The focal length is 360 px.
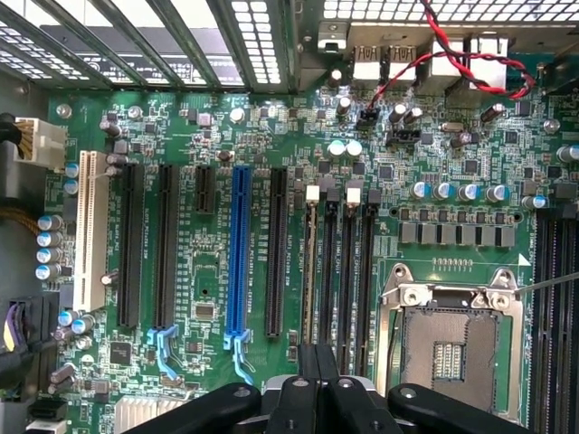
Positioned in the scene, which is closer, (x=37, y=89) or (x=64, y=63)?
(x=64, y=63)

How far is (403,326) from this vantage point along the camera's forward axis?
0.636ft

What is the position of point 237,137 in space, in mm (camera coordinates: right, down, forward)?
(-29, -47, 200)

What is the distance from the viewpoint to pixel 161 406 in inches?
7.62

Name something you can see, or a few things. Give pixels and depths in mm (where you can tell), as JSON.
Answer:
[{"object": "CPU socket", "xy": [451, 348], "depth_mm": 192}, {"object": "ram", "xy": [308, 271]}]

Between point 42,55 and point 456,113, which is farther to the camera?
point 456,113

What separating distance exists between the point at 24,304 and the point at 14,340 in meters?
0.023

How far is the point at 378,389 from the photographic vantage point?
19.4cm

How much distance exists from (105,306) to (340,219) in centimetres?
14.2

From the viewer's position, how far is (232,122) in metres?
0.200

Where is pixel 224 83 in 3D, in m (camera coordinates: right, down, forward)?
(-0.035, -0.075, 0.193)

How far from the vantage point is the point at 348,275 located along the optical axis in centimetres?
19.5

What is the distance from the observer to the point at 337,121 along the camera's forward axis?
198 mm

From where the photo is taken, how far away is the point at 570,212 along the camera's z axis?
0.173m

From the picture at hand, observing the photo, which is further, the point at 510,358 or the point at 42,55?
the point at 510,358

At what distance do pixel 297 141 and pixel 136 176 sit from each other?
0.091 meters

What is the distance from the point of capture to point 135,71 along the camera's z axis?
0.593 feet

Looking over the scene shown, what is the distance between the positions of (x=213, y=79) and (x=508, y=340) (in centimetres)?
21.2
